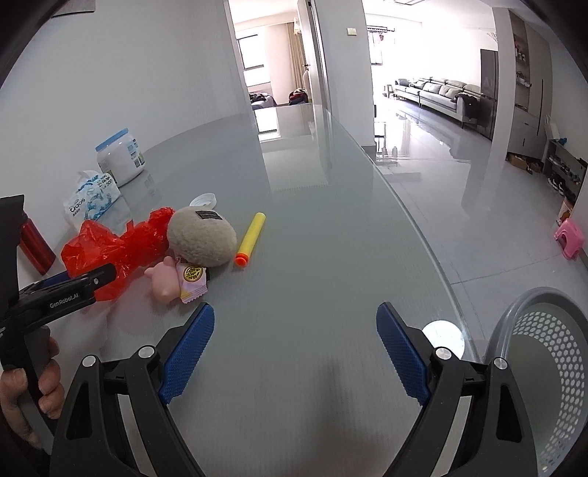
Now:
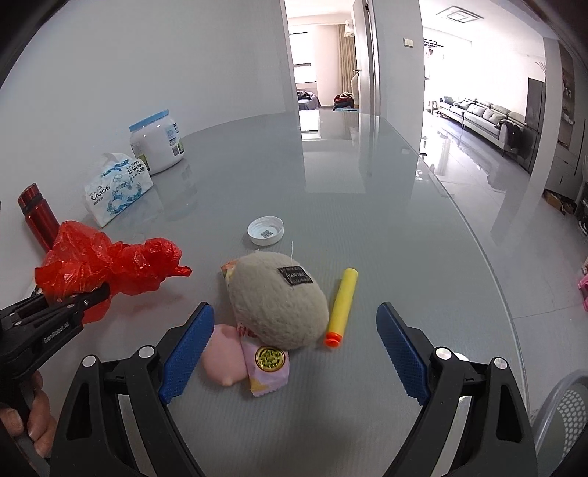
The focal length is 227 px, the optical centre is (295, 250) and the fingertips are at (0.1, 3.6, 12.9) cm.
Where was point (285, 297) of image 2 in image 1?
[197, 225]
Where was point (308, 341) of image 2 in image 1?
[217, 256]
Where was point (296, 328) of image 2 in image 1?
[204, 244]
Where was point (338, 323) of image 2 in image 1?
[245, 246]
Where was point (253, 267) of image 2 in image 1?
[180, 213]
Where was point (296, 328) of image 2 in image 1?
[205, 243]
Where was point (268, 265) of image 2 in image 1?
[189, 210]
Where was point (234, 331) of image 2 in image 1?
[171, 261]
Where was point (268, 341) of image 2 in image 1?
[189, 258]
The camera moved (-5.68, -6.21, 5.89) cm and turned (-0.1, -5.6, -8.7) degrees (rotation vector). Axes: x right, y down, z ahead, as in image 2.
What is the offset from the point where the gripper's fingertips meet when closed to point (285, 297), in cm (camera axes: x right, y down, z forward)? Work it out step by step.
In image 1: (197, 225)
Lens distortion: small
Without the rotation = (197, 225) rotated by (0.1, 5.6, 8.7) degrees = (227, 213)
Parallax in y = 213 - 297 = -84 px
Pixels from centre = 213 - 250 = -37 px
Depth = (focal length * move down - pixels from centre * move ahead) / parallax = (227 * (-6.21) - (-37) * 5.89) / (-84) = (-1409.67 - (-217.93)) / (-84) = -1191.74 / (-84) = 14.2 cm
Right of the camera = (x - centre x) * depth / focal length = (285 - 295) * 14.2 / 227 = -0.6 cm
Down from the camera = (y - centre y) * depth / focal length = (297 - 250) * 14.2 / 227 = 2.9 cm
From the fingertips = (right, down, depth) - fingertips = (-0.6, 2.9, 14.2) - (0.1, 3.6, 12.9) = (-0.7, -0.7, 1.3) cm
If I closed now, would that point be between the fingertips? maybe
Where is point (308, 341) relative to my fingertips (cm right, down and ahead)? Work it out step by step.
In image 1: (217, 256)
Lens distortion: small
Without the rotation = (217, 256) rotated by (0.1, 5.6, 8.7) degrees = (241, 246)
Parallax in y = 246 - 341 = -95 px
Pixels from centre = 246 - 250 = -4 px
Depth = (focal length * move down - pixels from centre * move ahead) / parallax = (227 * (-6.21) - (-4) * 5.89) / (-95) = (-1409.67 - (-23.56)) / (-95) = -1386.11 / (-95) = 14.6 cm
Right of the camera ≈ 0.9 cm
Down from the camera ≈ 6.2 cm
From the fingertips = (right, down, depth) - fingertips = (0.9, 6.2, 14.6) - (0.1, 3.6, 12.9) = (0.8, 2.6, 1.7) cm
If I closed now, would that point be between the fingertips? no
